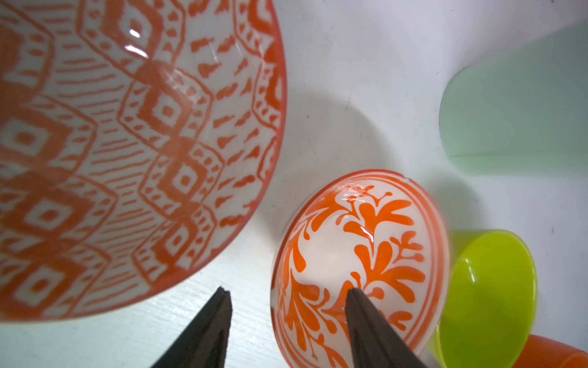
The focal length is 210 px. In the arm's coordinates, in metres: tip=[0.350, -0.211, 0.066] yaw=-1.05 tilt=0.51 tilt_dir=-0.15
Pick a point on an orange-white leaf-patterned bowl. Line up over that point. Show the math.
Orange-white leaf-patterned bowl: pixel (366, 255)
Going straight down, the gripper lands at: (264, 247)
Gap right in the picture: about 0.072 m
Gap up in the picture: about -0.007 m
Picture right, in the arm's axes = (cos(yaw), sin(yaw)) = (cos(-1.05), sin(-1.05)) = (0.498, -0.867)
Picture up, in the arm's axes = (-sin(yaw), cos(yaw)) = (0.867, 0.498)
Move = gap right * picture right + gap up * picture up = 0.072 * (0.498, -0.867) + (-0.007) * (0.867, 0.498) = (0.030, -0.066) m
New position = tip + move = (0.350, -0.211) + (0.030, -0.066) = (0.380, -0.277) m
Distance to move = sqrt(0.030^2 + (-0.066)^2) = 0.072 m
Lined up before moving (within 0.02 m)? 0.072 >= 0.02, so no
